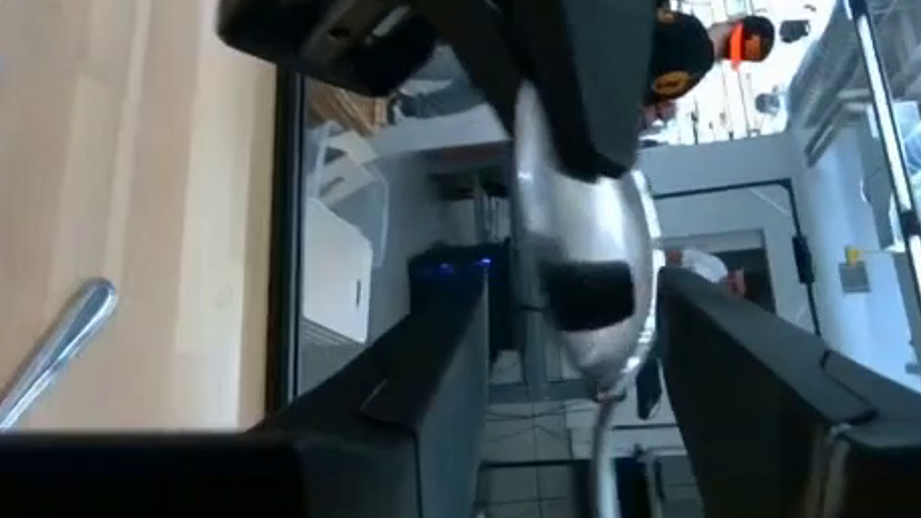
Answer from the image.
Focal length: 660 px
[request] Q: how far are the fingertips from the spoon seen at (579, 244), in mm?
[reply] I'd put it at 11 millimetres.
